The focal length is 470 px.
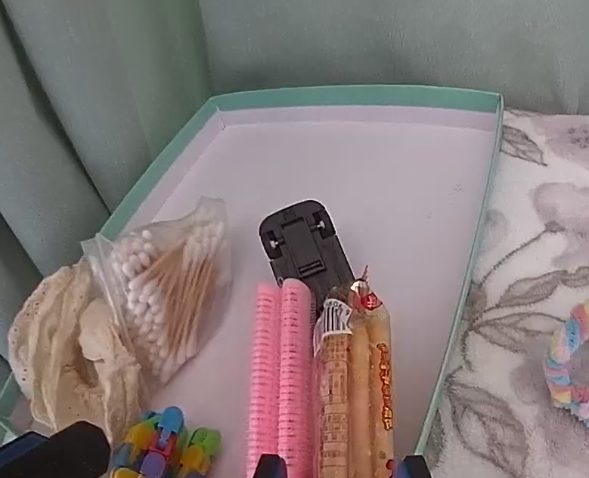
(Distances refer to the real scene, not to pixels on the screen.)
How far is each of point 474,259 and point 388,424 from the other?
10.3 cm

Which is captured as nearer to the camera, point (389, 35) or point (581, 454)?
point (581, 454)

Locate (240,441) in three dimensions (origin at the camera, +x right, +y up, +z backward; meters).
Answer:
(-0.026, -0.090, -0.195)

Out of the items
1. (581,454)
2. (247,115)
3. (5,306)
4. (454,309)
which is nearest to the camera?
(581,454)

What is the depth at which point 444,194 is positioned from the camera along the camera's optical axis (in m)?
0.263

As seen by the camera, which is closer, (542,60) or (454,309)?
(454,309)

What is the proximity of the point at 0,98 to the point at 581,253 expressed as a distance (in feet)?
1.096

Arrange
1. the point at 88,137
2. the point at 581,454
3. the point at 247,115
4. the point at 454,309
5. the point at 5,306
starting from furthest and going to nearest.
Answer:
1. the point at 247,115
2. the point at 88,137
3. the point at 5,306
4. the point at 454,309
5. the point at 581,454

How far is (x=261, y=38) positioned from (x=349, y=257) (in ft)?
0.656

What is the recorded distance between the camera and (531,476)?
14.7 cm

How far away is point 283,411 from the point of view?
165mm

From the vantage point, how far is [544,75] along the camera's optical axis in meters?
0.275

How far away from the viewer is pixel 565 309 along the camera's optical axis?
19.2 cm

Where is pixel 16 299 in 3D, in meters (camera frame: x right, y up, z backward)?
(-0.185, -0.029, -0.267)

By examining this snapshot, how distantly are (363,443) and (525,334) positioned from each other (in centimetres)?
10.5

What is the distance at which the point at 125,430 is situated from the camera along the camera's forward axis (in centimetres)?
19.4

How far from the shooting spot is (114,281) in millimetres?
195

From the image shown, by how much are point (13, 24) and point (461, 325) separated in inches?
12.26

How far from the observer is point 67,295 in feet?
0.722

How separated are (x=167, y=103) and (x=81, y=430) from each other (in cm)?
29.0

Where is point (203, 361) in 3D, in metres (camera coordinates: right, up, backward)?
(-0.048, -0.062, -0.232)

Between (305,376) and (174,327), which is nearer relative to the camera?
(305,376)

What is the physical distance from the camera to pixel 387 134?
1.046 ft
